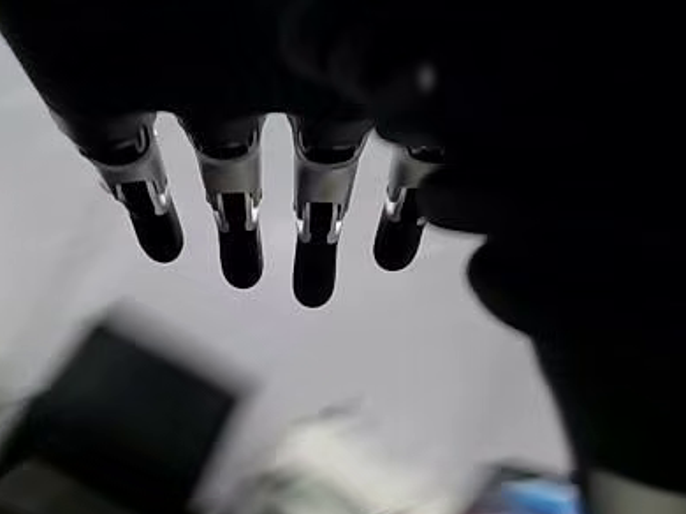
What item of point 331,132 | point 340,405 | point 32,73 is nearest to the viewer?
point 32,73

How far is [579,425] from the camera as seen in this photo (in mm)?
134

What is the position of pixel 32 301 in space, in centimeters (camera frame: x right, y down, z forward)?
(-65.5, 9.2, 110.9)

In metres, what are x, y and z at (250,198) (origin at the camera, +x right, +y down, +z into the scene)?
(-0.027, -0.017, 0.161)

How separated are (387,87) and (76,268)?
3.993 ft

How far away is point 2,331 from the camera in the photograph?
1081 millimetres

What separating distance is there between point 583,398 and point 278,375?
43.73 inches

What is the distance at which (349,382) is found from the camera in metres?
1.211

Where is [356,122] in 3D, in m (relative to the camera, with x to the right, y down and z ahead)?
(0.002, -0.026, 0.115)

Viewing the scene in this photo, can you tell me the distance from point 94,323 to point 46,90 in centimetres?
113.1

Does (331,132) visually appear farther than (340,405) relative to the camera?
No

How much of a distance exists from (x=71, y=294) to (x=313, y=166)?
3.712 ft

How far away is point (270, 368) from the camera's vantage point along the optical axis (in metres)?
1.196

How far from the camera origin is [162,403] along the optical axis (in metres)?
1.108

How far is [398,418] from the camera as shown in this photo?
3.911ft

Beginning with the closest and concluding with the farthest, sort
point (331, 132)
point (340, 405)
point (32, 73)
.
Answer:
1. point (32, 73)
2. point (331, 132)
3. point (340, 405)

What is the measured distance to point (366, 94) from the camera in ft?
0.252

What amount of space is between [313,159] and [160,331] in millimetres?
1091

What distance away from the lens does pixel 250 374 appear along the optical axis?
1185 mm

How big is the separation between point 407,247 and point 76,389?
42.67 inches

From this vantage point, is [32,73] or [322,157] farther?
[322,157]

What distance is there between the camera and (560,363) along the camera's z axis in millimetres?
122
